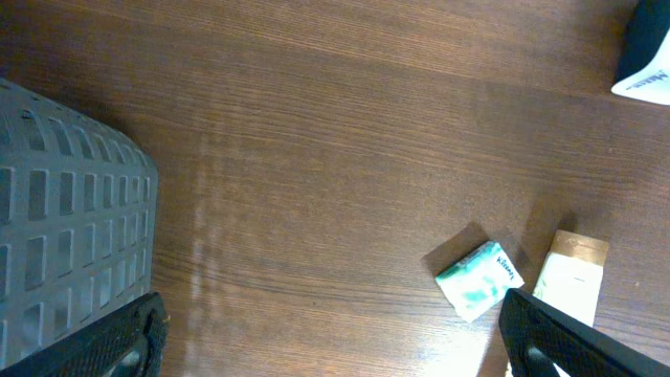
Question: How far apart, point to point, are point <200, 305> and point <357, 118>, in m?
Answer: approx. 0.267 m

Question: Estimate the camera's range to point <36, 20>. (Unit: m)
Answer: approx. 0.358 m

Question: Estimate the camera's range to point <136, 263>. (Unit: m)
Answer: approx. 0.317 m

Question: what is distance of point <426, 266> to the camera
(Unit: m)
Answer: approx. 0.381 m

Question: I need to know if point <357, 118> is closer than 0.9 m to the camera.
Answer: yep

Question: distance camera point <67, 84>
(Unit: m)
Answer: approx. 0.360 m

